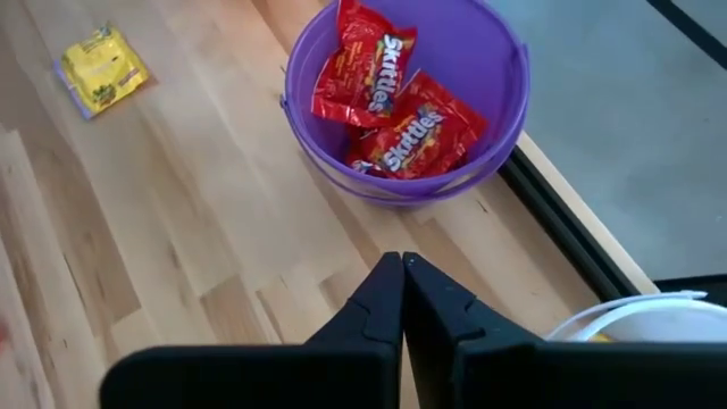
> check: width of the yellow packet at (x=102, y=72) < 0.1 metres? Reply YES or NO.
YES
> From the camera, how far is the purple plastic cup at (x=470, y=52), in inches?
10.2 inches
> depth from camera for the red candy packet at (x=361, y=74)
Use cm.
26.2 centimetres
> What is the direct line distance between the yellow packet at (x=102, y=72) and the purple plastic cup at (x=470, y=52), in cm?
35.6 centimetres
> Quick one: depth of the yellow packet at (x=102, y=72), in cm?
36.5 centimetres
